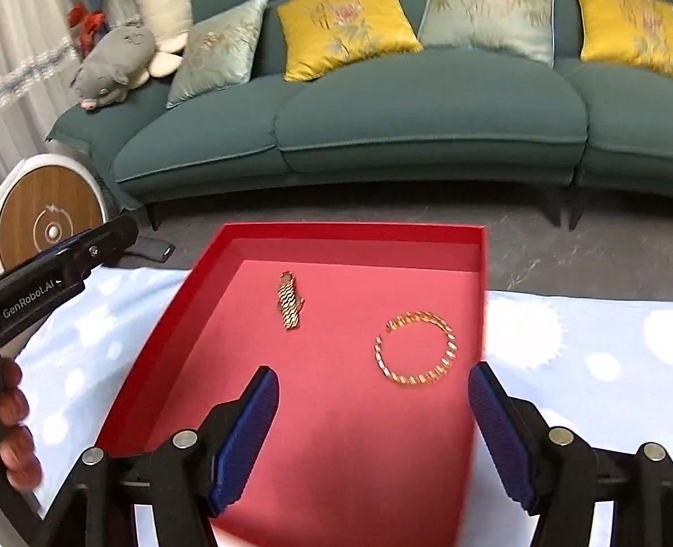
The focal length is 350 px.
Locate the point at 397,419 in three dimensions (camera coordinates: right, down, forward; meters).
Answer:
(0.038, 0.095, 0.209)

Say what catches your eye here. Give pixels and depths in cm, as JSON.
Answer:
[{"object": "red tray", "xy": [349, 243], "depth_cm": 30.0}, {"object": "pale blue cloth", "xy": [653, 362], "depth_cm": 16.9}]

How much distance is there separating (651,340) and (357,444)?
236mm

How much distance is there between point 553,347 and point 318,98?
30.17 inches

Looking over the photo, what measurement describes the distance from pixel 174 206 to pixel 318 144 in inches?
38.00

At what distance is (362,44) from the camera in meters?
0.87

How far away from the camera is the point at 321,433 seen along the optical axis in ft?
0.71

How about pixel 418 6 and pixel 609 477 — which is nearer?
pixel 609 477

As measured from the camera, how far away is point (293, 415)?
0.755 feet

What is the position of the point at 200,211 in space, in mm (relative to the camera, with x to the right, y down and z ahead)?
(-551, -249, 1315)

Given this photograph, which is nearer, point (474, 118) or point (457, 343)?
point (457, 343)

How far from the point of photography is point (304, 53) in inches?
36.39

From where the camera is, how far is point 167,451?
2.75 inches

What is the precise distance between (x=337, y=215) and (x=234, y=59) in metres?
0.68

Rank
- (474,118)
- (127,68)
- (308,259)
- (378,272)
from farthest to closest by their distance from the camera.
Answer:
1. (127,68)
2. (474,118)
3. (308,259)
4. (378,272)

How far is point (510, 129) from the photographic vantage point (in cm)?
59.2

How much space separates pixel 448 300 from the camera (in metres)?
0.26

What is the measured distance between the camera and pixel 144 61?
104.1 cm
